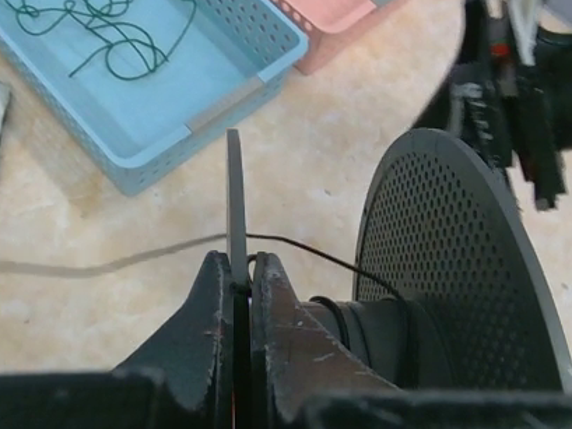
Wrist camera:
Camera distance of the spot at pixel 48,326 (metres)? approx. 0.482 m
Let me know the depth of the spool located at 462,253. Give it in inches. approx. 6.5 in
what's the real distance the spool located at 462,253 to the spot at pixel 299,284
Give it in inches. approx. 14.8 in
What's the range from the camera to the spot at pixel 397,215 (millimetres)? approx. 217 mm
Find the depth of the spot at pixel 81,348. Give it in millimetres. approx. 481 mm
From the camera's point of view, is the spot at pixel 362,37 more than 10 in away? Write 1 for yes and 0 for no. 1
